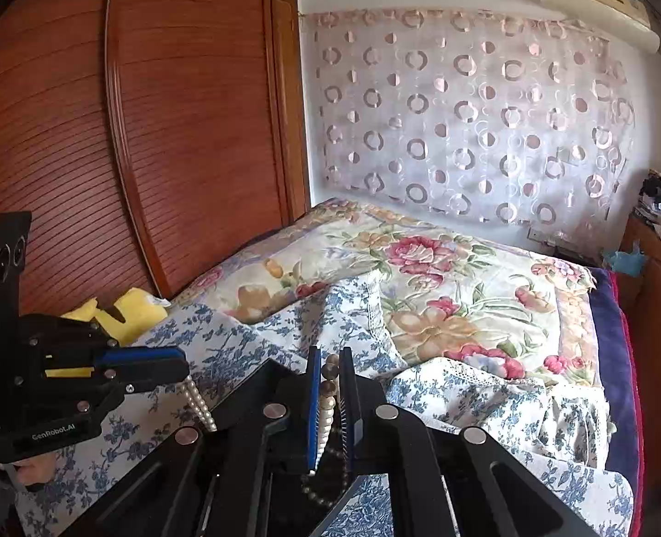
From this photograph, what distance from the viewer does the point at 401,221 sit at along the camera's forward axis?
1.296m

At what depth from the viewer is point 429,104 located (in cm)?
156.1

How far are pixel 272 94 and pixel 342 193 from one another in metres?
1.261

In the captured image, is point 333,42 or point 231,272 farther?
point 333,42

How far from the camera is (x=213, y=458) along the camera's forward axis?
6.3cm

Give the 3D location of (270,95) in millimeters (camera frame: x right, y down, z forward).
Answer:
(-258, -758, 1050)

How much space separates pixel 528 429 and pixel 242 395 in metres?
0.536

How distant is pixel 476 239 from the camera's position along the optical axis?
3.714 feet

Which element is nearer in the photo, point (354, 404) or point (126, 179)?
point (354, 404)

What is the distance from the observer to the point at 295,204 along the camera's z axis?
147.1cm

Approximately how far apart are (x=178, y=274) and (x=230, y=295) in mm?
294

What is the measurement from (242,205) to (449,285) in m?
0.860

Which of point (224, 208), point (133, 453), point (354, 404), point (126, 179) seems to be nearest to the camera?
point (354, 404)

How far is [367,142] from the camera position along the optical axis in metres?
1.928

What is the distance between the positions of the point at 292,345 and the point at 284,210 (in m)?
0.865

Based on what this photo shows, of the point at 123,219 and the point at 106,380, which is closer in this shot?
the point at 106,380

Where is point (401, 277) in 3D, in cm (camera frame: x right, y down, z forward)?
(24.2, 2.9, 94.1)

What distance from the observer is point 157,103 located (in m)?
0.660

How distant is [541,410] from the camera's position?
40.2 centimetres

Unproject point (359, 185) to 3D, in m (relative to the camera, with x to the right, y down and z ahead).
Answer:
(0.226, -0.644, 2.138)

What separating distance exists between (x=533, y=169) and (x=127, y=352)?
2013 mm

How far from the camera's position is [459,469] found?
58 mm

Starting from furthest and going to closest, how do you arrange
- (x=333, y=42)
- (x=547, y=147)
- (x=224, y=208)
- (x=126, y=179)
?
1. (x=333, y=42)
2. (x=547, y=147)
3. (x=224, y=208)
4. (x=126, y=179)
